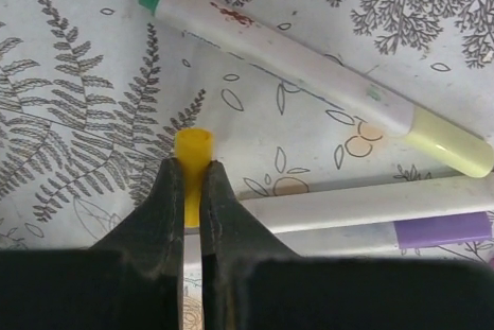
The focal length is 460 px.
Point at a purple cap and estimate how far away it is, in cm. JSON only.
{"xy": [451, 229], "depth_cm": 15.6}
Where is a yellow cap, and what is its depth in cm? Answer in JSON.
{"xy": [436, 136], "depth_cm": 14.2}
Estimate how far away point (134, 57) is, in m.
0.16
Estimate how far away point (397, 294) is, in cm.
3.2
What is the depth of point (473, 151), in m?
0.14
